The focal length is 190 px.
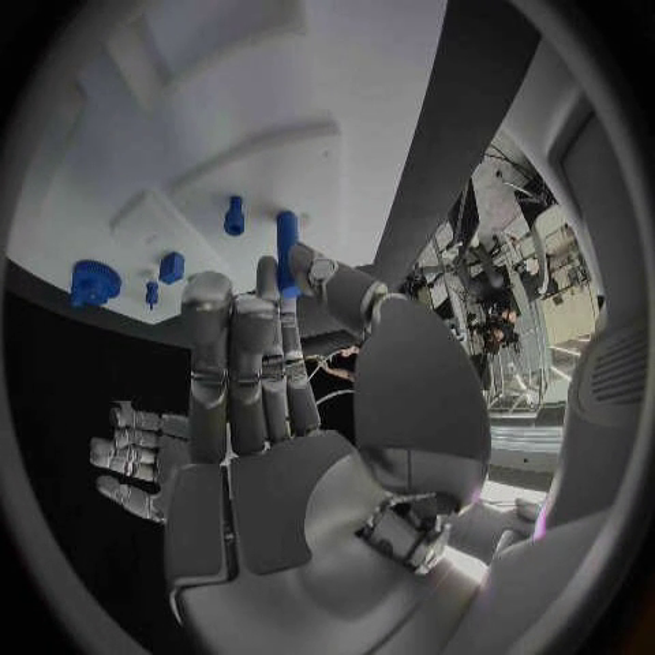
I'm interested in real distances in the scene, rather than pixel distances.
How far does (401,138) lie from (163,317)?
37.5cm

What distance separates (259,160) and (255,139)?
0.011 m

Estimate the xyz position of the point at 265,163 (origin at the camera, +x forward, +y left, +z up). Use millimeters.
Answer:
(91, 35, 80)

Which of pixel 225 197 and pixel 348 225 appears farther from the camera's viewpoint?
pixel 348 225

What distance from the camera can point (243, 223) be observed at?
4.15 inches

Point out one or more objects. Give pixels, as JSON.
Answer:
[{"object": "gear", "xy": [97, 281]}, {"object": "upright blue peg", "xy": [288, 244]}]

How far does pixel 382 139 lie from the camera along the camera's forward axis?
94mm

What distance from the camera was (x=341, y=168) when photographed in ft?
0.362

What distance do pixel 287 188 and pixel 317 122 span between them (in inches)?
1.73

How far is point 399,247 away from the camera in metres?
0.227

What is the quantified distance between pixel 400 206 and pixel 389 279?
166mm

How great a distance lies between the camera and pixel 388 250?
0.231 m

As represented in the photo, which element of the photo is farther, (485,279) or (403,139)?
(485,279)

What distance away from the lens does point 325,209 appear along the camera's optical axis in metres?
0.141

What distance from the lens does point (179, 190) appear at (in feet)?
0.287

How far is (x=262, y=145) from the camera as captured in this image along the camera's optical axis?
0.082m

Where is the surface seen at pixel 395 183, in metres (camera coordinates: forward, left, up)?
(0.129, -0.061, 0.096)

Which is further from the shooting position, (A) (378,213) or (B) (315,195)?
(A) (378,213)
